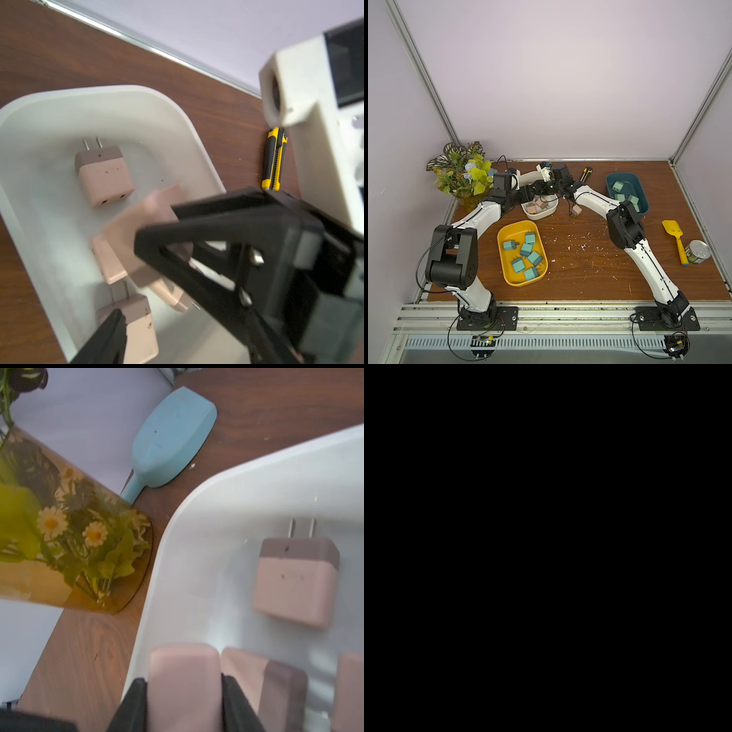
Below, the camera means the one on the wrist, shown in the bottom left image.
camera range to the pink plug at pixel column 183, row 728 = 8.0 centimeters.
